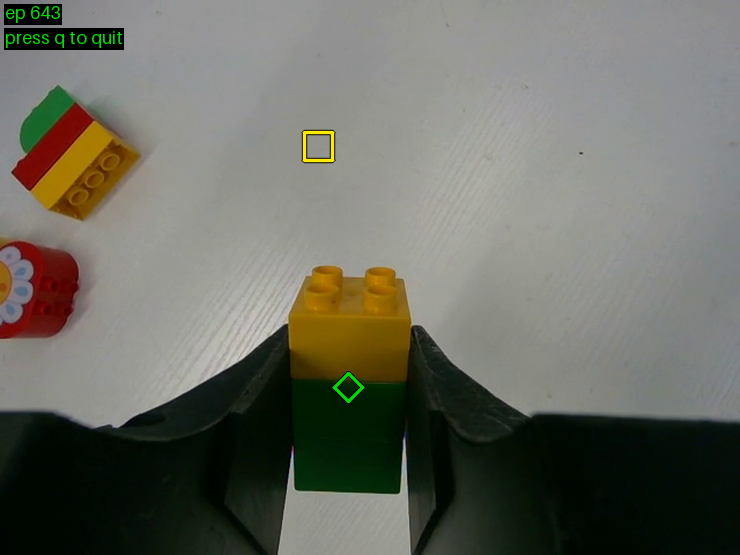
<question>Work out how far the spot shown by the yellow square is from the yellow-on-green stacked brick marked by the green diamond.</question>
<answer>222 mm.</answer>
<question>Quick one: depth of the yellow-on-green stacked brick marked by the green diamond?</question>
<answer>121 mm.</answer>
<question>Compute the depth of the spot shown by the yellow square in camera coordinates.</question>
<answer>305 mm.</answer>
